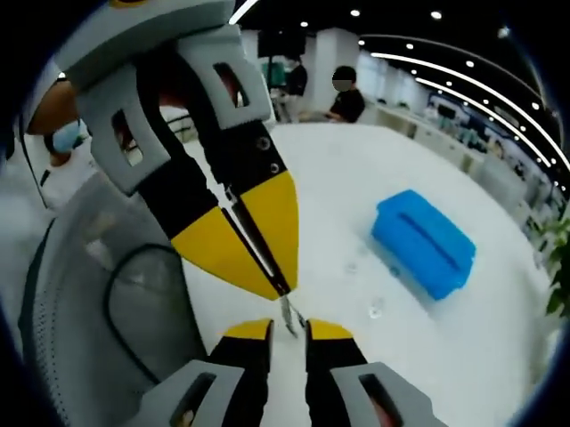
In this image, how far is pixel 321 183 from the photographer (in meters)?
0.375

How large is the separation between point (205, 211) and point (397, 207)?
12.54 inches

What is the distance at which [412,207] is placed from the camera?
11.42 inches

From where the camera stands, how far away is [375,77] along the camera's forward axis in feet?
11.321

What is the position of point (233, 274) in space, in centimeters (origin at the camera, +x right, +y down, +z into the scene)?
(-2.1, 1.8, 6.8)

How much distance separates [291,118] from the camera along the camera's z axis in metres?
2.080

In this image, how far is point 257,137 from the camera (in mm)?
62

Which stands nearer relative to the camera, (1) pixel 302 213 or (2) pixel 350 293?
(2) pixel 350 293

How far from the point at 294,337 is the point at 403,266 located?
181mm

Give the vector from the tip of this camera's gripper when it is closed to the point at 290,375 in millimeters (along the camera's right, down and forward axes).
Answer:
(-1, 79, 11)

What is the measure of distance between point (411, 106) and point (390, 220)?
611.1cm

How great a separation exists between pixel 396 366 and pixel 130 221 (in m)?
0.361

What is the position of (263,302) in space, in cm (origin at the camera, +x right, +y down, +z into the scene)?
(-2.7, 8.3, 19.2)

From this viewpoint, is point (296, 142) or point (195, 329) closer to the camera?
point (195, 329)

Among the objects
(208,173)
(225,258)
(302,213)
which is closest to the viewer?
(225,258)

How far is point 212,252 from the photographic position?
6.3 centimetres

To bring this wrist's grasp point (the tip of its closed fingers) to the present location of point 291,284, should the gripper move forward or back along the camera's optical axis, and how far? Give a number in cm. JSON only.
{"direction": "back", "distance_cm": 4.6}

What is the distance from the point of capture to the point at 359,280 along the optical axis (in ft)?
0.711

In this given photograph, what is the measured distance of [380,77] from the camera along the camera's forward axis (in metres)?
3.448

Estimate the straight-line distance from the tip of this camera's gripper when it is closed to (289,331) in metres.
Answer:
0.063

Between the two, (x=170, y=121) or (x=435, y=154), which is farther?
(x=435, y=154)

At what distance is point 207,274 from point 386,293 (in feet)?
0.734

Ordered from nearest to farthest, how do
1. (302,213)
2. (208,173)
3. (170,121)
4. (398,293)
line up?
(398,293) → (302,213) → (208,173) → (170,121)

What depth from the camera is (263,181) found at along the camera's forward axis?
6.6cm

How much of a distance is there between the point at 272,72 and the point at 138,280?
1.865 metres

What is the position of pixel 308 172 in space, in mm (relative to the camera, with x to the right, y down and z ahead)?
(46, -124, 408)

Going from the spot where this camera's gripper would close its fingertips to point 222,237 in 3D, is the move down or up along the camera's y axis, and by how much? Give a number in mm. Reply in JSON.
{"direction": "up", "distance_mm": 58}
